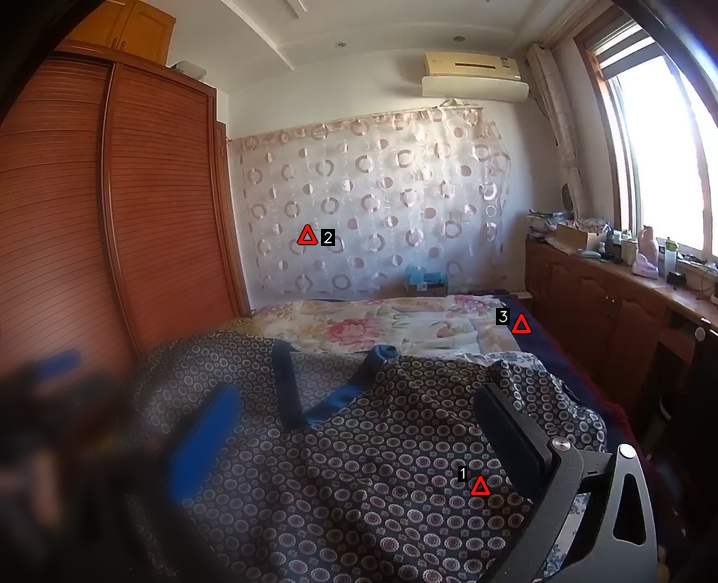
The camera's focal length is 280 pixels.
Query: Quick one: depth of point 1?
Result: 0.21 metres
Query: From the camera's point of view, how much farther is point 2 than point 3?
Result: 1.04 metres
